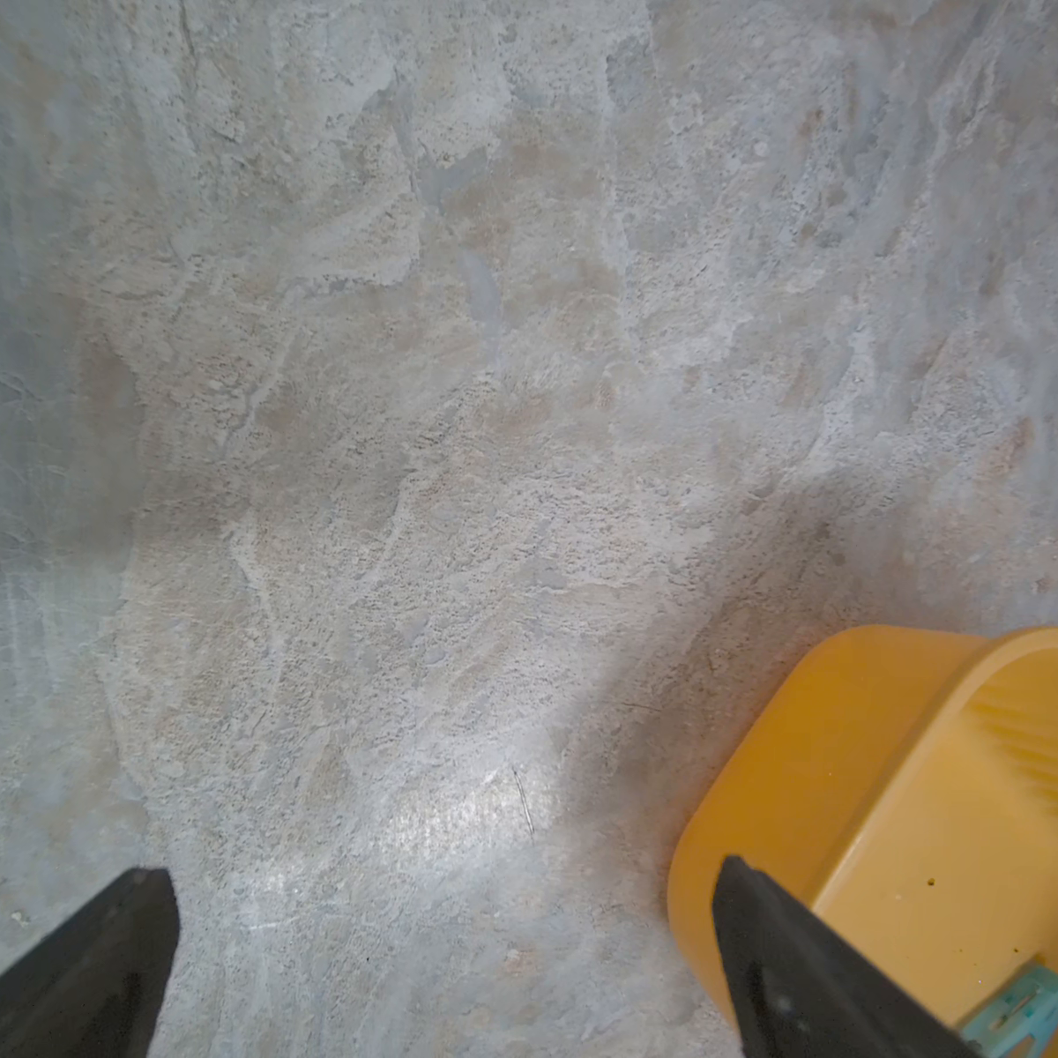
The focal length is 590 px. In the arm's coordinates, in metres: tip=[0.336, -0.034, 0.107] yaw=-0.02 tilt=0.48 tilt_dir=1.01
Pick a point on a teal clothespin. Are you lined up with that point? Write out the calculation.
Teal clothespin: at (1021, 1016)
Where the gripper would land: (373, 705)
Error right in the image ≈ 0.270 m
Error up in the image ≈ -0.144 m
Image right, in the arm's axes = (cos(yaw), sin(yaw)) = (cos(-0.02), sin(-0.02)) = (1.000, -0.020)
Image up, in the arm's axes = (-sin(yaw), cos(yaw)) = (0.020, 1.000)
Move = error right × image right + error up × image up = 0.270 × (1.000, -0.020) + (-0.144) × (0.020, 1.000) = (0.267, -0.149) m
Target = tip + move = (0.336, -0.034) + (0.267, -0.149) = (0.603, -0.183) m
Length of the move = √(0.267² + (-0.149)²) = 0.306 m
Lined up (within 0.02 m)? 0.306 ≥ 0.02, so no
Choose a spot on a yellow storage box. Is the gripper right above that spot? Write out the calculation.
Yellow storage box: at (968, 791)
Where the gripper would land: (373, 705)
Error right in the image ≈ 0.245 m
Error up in the image ≈ -0.053 m
Image right, in the arm's axes = (cos(yaw), sin(yaw)) = (cos(-0.02), sin(-0.02)) = (1.000, -0.020)
Image up, in the arm's axes = (-sin(yaw), cos(yaw)) = (0.020, 1.000)
Move = error right × image right + error up × image up = 0.245 × (1.000, -0.020) + (-0.053) × (0.020, 1.000) = (0.244, -0.058) m
Target = tip + move = (0.336, -0.034) + (0.244, -0.058) = (0.580, -0.092) m
Length of the move = √(0.244² + (-0.058)²) = 0.251 m
Lined up (within 0.02 m)? 0.251 ≥ 0.02, so no
